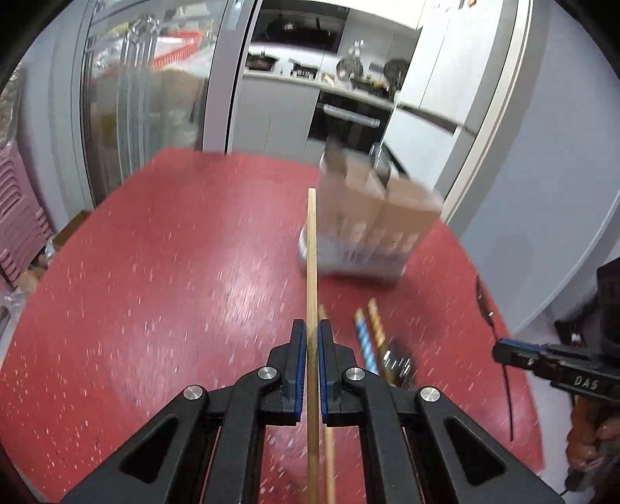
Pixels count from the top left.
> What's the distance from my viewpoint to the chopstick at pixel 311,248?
approx. 6 inches
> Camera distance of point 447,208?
approx. 23 inches
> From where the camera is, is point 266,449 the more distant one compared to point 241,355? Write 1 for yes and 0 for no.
0
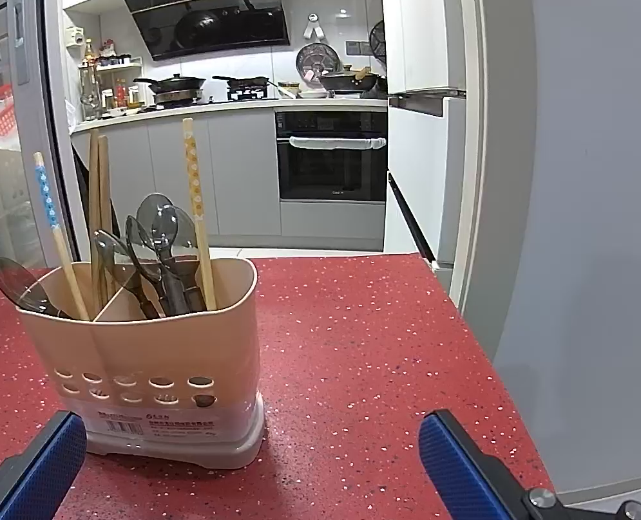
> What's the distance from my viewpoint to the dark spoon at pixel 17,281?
approx. 8 inches
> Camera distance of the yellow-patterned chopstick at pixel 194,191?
approx. 10 inches
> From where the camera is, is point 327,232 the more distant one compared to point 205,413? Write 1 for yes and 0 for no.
1
